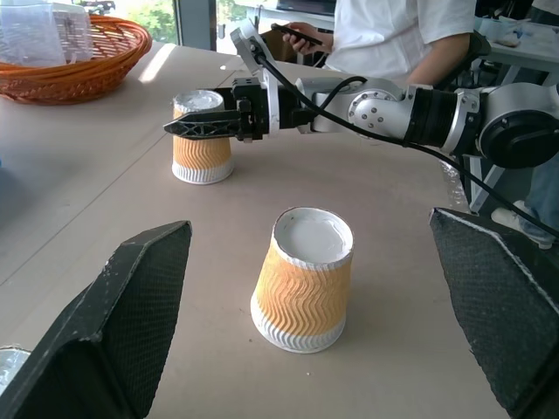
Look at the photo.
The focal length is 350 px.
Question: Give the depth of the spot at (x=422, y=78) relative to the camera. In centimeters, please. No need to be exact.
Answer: It's roughly 88 centimeters from the lens.

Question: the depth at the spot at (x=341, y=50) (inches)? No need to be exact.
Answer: It's about 39 inches away.

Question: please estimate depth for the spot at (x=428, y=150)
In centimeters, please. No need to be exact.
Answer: Close to 36 centimeters.

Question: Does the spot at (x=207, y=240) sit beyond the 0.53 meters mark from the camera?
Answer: No.

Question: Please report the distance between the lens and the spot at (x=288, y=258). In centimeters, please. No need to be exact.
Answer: Depth: 20 centimeters.

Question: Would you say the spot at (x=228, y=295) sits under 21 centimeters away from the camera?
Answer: No.

